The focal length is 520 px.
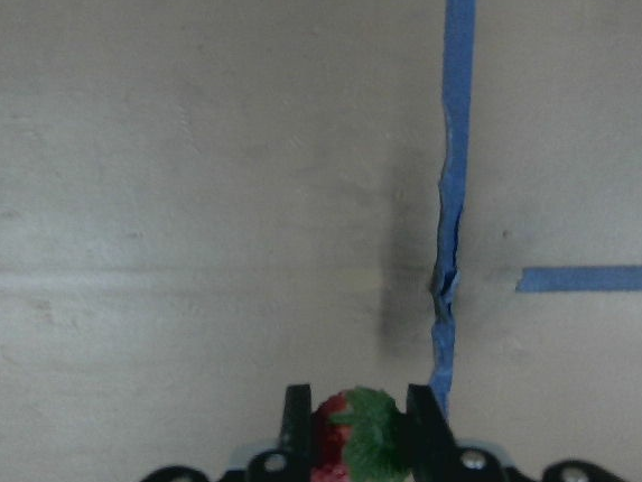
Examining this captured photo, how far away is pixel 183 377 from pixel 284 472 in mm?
108

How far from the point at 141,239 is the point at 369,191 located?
0.085 metres

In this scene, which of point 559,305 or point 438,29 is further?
point 559,305

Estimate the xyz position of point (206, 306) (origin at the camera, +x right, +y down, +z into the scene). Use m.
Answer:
(-0.043, 0.025, 0.199)

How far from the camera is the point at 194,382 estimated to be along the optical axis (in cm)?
20.8

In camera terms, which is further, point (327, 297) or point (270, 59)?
point (327, 297)

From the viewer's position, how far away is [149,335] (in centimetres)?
20.2

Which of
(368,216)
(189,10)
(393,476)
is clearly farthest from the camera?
(368,216)

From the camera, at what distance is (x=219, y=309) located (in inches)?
7.84

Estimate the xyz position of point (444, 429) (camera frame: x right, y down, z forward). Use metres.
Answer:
(0.030, 0.047, 0.130)

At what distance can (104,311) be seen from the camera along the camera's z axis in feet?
0.652

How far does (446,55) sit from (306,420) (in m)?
0.124

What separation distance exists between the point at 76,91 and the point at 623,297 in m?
0.213

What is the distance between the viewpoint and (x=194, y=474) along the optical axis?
108 millimetres

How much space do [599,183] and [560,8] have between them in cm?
6.2

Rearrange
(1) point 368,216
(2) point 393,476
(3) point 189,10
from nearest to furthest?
(2) point 393,476
(3) point 189,10
(1) point 368,216

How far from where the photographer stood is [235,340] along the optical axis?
7.99 inches

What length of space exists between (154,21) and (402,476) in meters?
0.159

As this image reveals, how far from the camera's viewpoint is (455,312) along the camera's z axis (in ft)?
0.657

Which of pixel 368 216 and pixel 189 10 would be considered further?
pixel 368 216

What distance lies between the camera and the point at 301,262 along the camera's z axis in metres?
0.194

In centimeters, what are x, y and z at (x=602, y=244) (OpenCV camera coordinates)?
(10.4, 0.1, 19.3)

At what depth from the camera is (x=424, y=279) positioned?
197 millimetres
